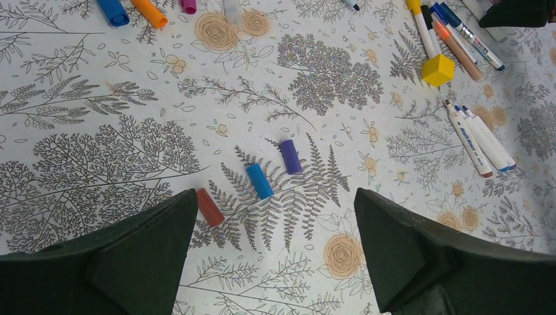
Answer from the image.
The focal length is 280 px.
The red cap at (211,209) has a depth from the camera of 22.1 cm.
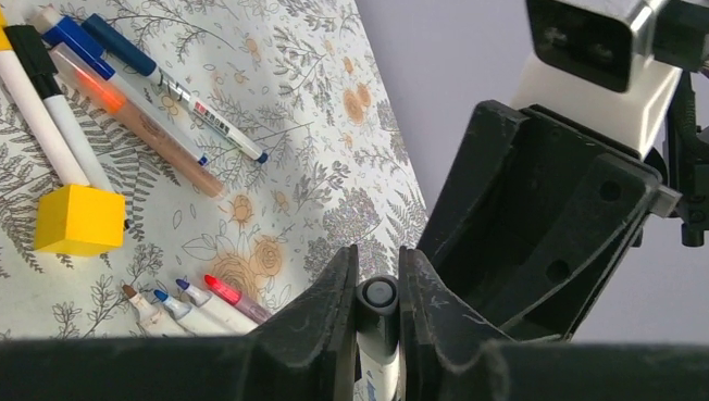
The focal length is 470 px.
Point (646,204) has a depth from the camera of 15.8 cm.
